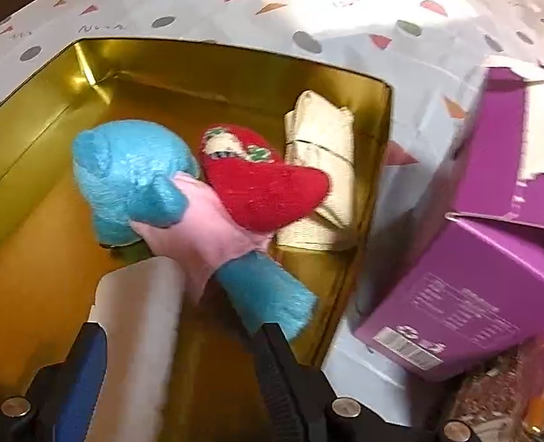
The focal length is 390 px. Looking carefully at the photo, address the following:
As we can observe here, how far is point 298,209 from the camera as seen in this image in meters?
0.176

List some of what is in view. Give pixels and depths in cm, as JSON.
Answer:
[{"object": "torn purple carton", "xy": [507, 241], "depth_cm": 10.4}]

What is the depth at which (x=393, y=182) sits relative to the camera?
26.7 cm

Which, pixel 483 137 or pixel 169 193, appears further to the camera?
pixel 169 193

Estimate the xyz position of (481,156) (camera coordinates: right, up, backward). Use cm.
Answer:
(7.2, 2.1, -11.8)

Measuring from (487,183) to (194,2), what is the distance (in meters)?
0.435

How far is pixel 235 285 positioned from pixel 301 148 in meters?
0.105

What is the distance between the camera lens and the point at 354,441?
6.9 centimetres

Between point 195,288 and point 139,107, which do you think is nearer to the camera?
point 195,288

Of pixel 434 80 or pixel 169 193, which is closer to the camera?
pixel 169 193

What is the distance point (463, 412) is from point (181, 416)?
0.454 ft

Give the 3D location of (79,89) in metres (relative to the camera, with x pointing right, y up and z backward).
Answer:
(-0.177, 0.128, -0.324)

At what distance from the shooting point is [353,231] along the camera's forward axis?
22.2cm

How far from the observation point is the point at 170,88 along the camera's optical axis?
32.1 cm

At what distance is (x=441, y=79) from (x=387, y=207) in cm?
18.0

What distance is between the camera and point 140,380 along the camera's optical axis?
0.147 m

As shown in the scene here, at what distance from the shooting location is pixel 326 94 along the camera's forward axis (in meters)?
0.270

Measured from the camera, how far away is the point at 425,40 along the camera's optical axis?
38.2 cm
